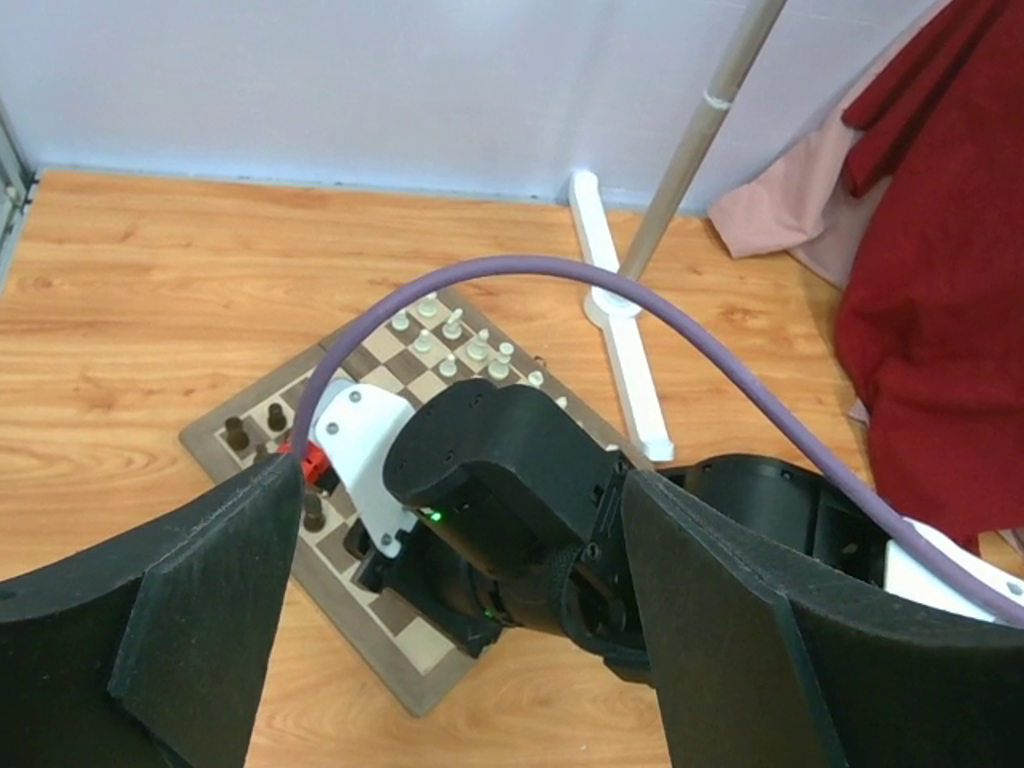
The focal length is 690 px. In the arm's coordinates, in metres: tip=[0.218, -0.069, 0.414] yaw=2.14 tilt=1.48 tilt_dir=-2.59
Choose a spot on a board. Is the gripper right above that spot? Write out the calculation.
Board: at (415, 660)
Going straight down, the gripper lands at: (372, 743)
Gap right in the picture ≈ 0.024 m
Gap up in the picture ≈ 0.052 m
Picture right, in the arm's axes = (cos(yaw), sin(yaw)) = (cos(2.14), sin(2.14)) = (-0.539, 0.842)
Picture up, in the arm's axes = (-sin(yaw), cos(yaw)) = (-0.842, -0.539)
Move = gap right × picture right + gap up × picture up = 0.024 × (-0.539, 0.842) + 0.052 × (-0.842, -0.539) = (-0.057, -0.008) m
Target = tip + move = (0.218, -0.069) + (-0.057, -0.008) = (0.161, -0.077) m
Length of the move = √((-0.057)² + (-0.008)²) = 0.058 m
Lined up (within 0.02 m)? 0.058 ≥ 0.02, so no
